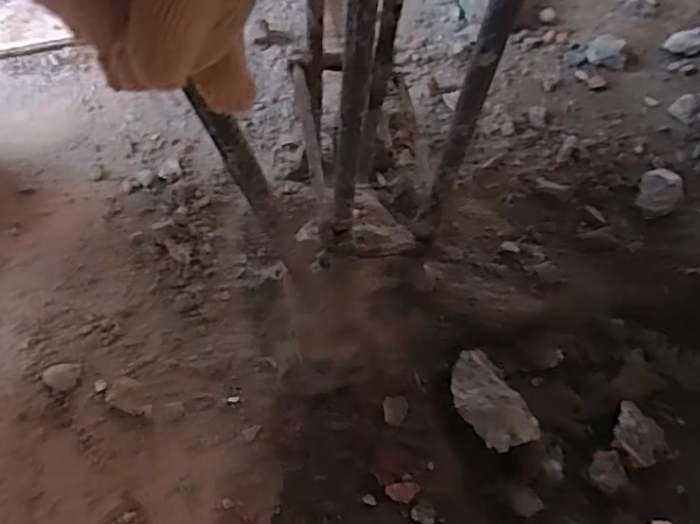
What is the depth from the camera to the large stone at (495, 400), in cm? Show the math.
Edges: (461, 351), (537, 440)
Physical size across the view ≈ 8.6 cm
Apparent size = √((537 - 461)² + (440 - 351)²) = 117 px
Focal length ≈ 620 px
Depth = focal length × physical size / apparent size = 620 × 8.6 / 117 = 45.6 cm
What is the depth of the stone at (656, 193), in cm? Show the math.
Edges: (658, 168), (658, 217)
Physical size across the view ≈ 4.0 cm
Apparent size = 217 - 168 = 49 px
Depth = focal length × physical size / apparent size = 620 × 4.0 / 49 = 50.6 cm
